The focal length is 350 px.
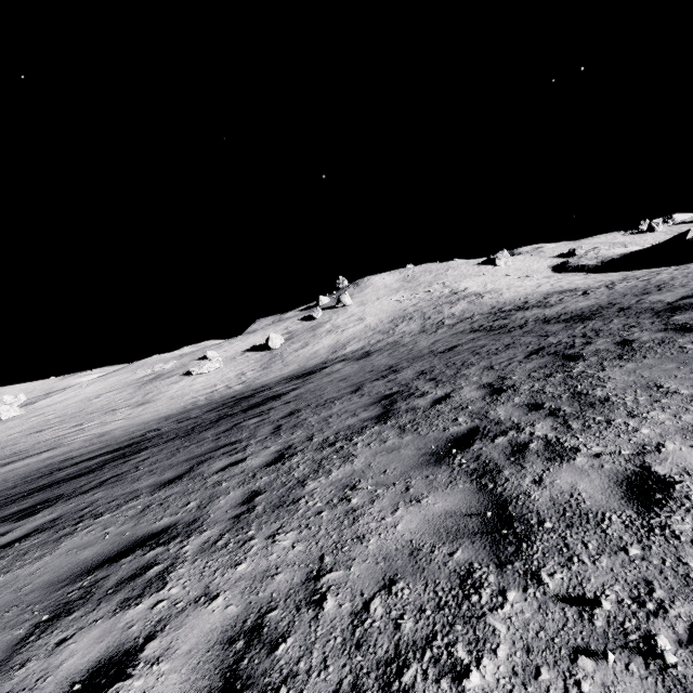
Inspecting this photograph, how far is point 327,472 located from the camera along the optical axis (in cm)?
467

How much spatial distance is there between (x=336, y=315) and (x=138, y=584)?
52.6 metres

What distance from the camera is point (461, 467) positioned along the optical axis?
3.79 metres

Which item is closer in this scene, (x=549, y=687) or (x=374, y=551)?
(x=549, y=687)

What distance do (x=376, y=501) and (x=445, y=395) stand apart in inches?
153

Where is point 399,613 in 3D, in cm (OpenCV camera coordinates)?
(33, 168, 218)

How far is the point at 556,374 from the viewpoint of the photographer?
6340 mm

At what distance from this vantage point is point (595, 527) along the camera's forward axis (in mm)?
2430

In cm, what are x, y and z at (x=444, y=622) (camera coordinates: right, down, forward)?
(58, 162, 203)

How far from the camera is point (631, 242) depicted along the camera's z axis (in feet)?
244

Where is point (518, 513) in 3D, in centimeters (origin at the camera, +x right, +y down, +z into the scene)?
(138, 135, 279)

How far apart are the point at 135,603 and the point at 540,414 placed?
487 cm

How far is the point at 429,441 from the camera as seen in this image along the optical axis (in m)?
4.77

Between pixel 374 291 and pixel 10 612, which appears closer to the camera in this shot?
pixel 10 612

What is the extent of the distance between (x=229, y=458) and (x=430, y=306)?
132 feet

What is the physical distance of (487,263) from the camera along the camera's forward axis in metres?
71.9

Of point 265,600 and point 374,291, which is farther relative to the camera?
point 374,291

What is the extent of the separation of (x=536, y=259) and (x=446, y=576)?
8109cm

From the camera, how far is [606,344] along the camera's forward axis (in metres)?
7.45

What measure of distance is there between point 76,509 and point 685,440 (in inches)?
347

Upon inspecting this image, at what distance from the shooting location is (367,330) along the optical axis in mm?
41594

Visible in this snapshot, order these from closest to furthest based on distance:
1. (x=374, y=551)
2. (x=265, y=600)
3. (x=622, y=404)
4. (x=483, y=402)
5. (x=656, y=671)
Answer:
(x=656, y=671) → (x=265, y=600) → (x=374, y=551) → (x=622, y=404) → (x=483, y=402)

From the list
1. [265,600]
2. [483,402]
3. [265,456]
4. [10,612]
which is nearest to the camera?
[265,600]
